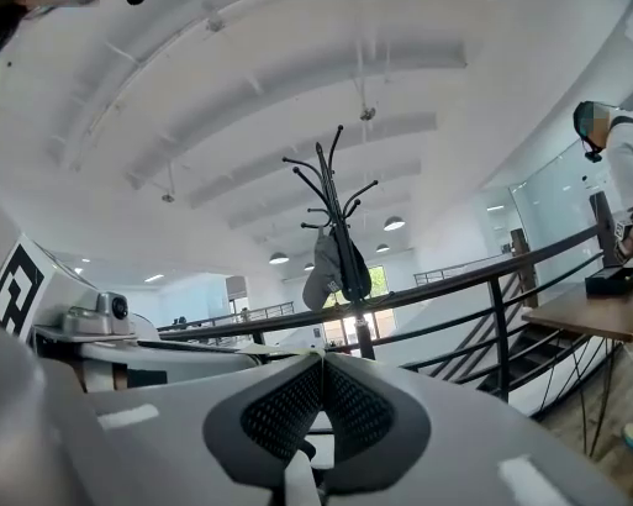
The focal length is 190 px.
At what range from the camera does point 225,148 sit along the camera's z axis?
2.716 m

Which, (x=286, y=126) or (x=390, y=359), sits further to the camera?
(x=286, y=126)

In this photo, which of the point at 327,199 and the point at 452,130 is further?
the point at 452,130

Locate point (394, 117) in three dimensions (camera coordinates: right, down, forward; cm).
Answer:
(128.8, -233.8, 267.3)

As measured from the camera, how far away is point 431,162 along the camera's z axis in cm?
353.1

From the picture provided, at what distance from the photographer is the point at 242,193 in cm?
394.4

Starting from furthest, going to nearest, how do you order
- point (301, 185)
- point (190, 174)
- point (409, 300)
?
point (301, 185) > point (190, 174) > point (409, 300)

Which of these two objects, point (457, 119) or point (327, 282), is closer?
point (327, 282)

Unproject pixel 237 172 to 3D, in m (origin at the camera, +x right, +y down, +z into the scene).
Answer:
(-1.531, -1.568, 3.362)

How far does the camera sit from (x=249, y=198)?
4180mm

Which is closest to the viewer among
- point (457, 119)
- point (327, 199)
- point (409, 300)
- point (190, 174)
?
point (327, 199)

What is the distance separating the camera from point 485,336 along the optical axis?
175.3 centimetres

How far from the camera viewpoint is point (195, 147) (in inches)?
96.55

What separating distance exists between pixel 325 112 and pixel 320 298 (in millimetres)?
2957

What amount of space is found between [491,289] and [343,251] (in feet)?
2.947

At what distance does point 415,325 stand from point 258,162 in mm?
3702

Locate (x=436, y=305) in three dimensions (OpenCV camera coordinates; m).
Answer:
(1.591, 0.688, 2.144)

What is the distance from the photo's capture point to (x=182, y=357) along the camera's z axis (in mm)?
79

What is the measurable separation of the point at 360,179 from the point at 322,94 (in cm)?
236.7

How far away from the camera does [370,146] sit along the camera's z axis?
3310 millimetres

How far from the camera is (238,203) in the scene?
4234 mm

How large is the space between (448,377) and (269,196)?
4801mm

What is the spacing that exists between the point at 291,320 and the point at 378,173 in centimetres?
418.2
